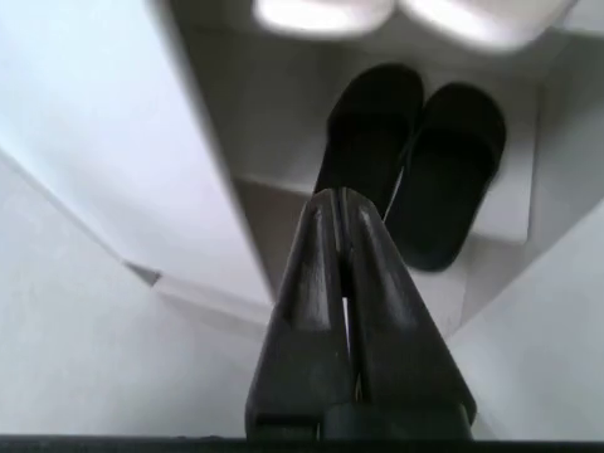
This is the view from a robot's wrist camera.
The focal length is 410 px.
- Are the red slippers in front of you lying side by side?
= The slippers are side by side, but they're black rather than red.
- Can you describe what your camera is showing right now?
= My dark gripper is pointing into a pale, shelf-like compartment that holds a pair of black slippers, with some blurry white items near the top of the view.
- Is the black slippers at 413,150 nearer to the camera than the point at 126,383, or the other way round?
= black slippers at 413,150
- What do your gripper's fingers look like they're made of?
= They look like they're made of smooth black plastic.
